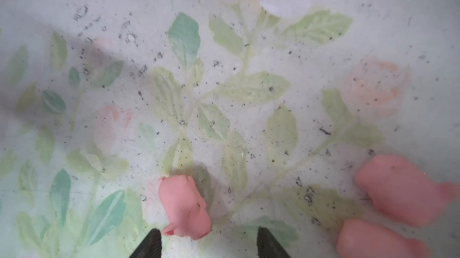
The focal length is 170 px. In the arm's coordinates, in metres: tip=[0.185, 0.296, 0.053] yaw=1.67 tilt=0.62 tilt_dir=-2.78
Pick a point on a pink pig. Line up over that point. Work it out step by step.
Pink pig: at (181, 199)
Going straight down, the gripper lands at: (217, 214)
Error right in the picture ≈ -0.021 m
Error up in the picture ≈ 0.015 m
Picture right, in the arm's axes = (cos(yaw), sin(yaw)) = (cos(1.67), sin(1.67)) = (-0.099, 0.995)
Picture up, in the arm's axes = (-sin(yaw), cos(yaw)) = (-0.995, -0.099)
Move = error right · picture right + error up · picture up = -0.021 · (-0.099, 0.995) + 0.015 · (-0.995, -0.099) = (-0.013, -0.022) m
Target = tip + move = (0.185, 0.296) + (-0.013, -0.022) = (0.172, 0.274) m
Distance to move = √((-0.013)² + (-0.022)²) = 0.026 m
Lined up before the move (within 0.02 m)? 0.026 ≥ 0.02, so no
